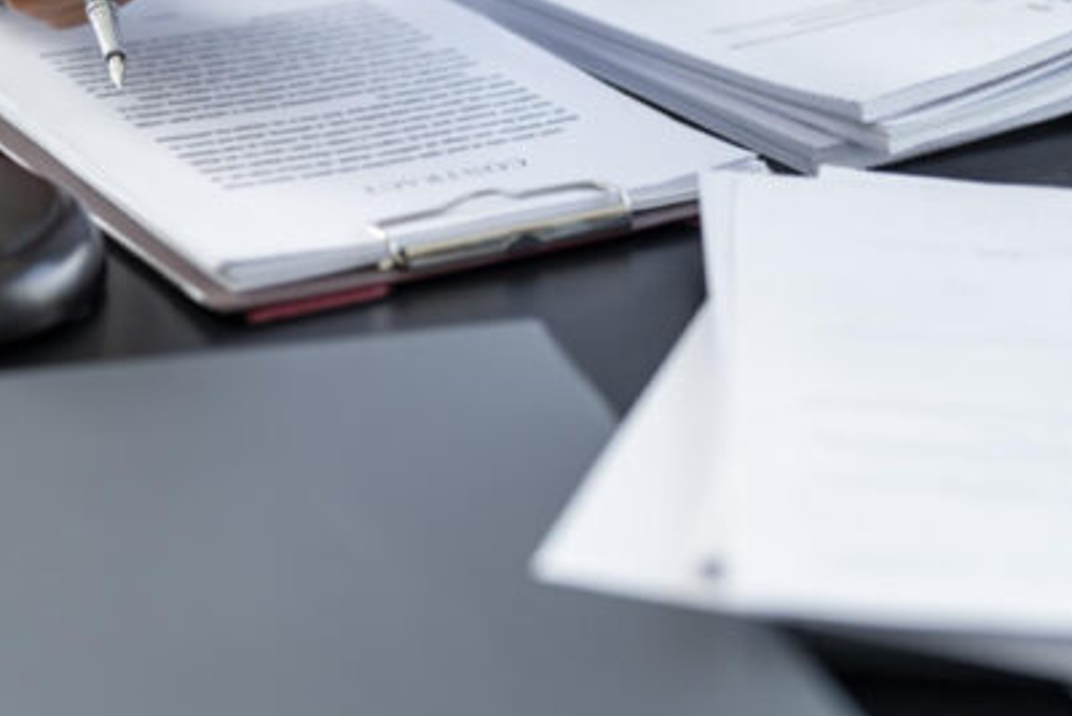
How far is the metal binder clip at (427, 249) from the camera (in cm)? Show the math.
Endpoints: (381, 244), (627, 193)
Actual span ≈ 8.7 cm
Apparent span = √((627 - 381)² + (244 - 193)²) = 251 px
Focal length ≈ 1990 px
Distance = focal length · actual span / apparent span = 1990 · 8.7 / 251 = 69.0 cm
